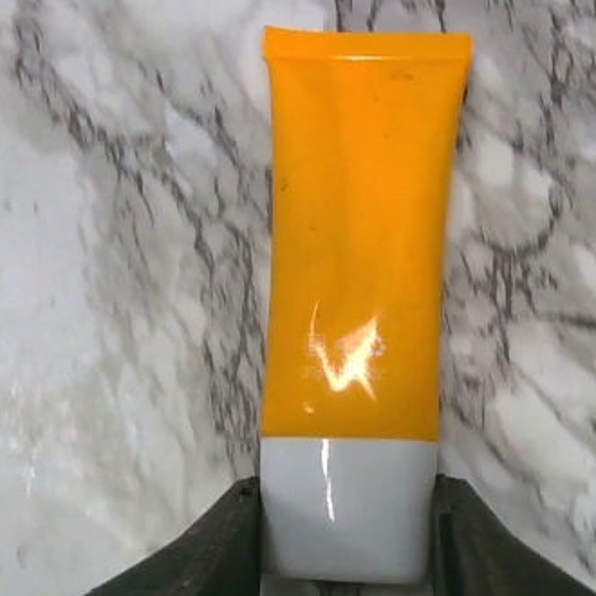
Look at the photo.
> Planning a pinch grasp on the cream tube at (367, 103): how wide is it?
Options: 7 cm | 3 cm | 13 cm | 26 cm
3 cm
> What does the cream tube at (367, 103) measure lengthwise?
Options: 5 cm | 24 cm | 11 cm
11 cm
